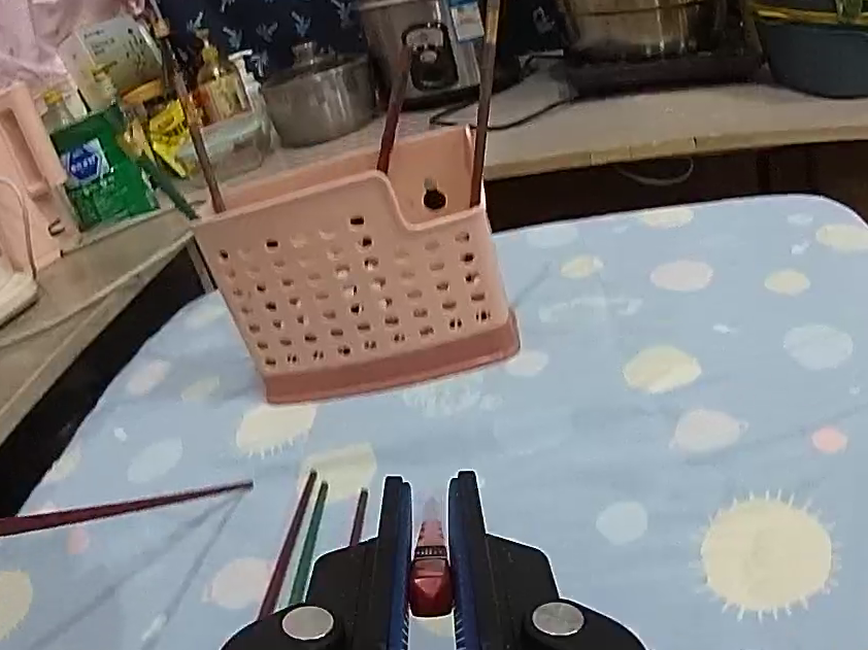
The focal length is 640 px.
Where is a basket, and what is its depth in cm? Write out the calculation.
Pixel: (353, 277)
Endpoints: (227, 305), (492, 240)
Apparent span = sqrt((492 - 227)^2 + (305 - 240)^2) = 273 px
Actual span ≈ 18.1 cm
Distance from the camera = focal length * actual span / apparent span = 640 * 18.1 / 273 = 42.4 cm
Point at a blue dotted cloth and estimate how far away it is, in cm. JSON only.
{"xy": [742, 436], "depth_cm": 30.6}
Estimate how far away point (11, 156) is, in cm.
67.9
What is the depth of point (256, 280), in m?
0.404
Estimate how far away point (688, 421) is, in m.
0.328
